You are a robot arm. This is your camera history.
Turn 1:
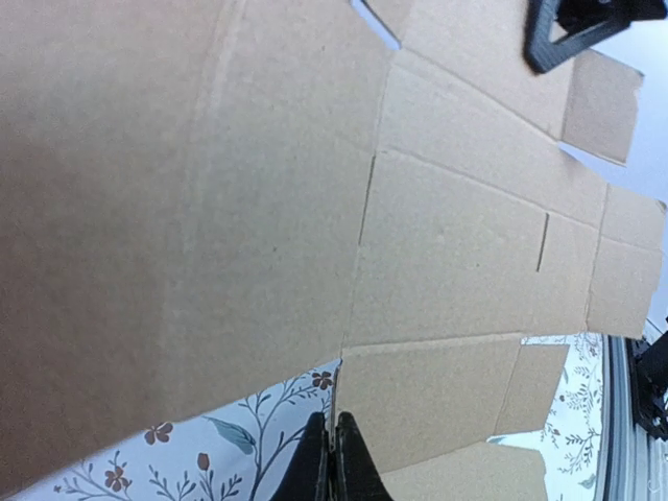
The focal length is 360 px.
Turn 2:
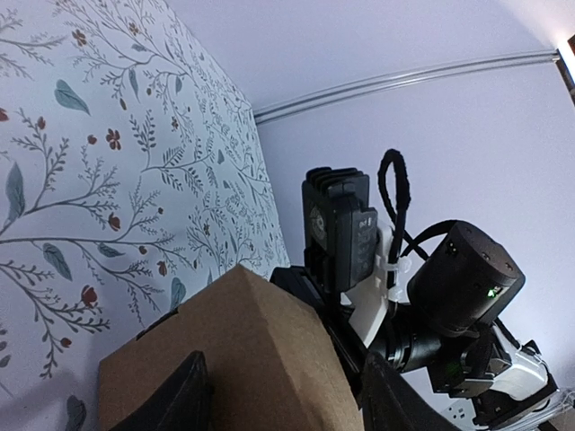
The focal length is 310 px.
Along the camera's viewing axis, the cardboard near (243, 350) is 0.093 meters out.
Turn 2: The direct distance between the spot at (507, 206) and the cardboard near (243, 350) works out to 0.775 meters.
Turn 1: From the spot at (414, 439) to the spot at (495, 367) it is 0.051 meters.
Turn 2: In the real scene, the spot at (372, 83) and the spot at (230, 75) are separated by 0.355 meters, point to point.
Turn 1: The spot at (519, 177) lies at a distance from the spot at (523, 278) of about 0.047 meters.
